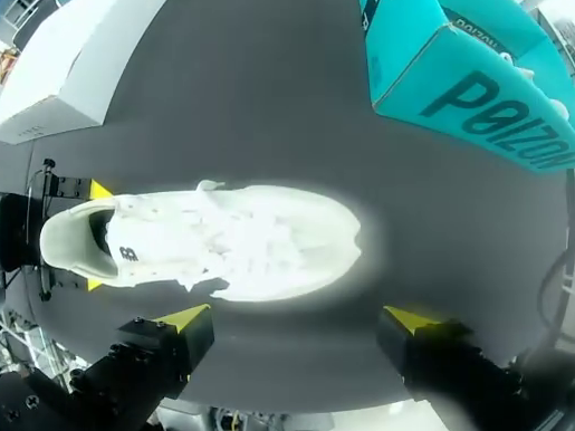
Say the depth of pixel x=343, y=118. 24.6 cm.
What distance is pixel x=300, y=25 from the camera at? 25.0 cm.
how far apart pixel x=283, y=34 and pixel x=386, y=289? 34.9 cm.
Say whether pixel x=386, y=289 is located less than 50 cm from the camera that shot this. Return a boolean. True
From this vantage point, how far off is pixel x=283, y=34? 24.9 cm.
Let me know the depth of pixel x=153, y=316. 22.9 cm.
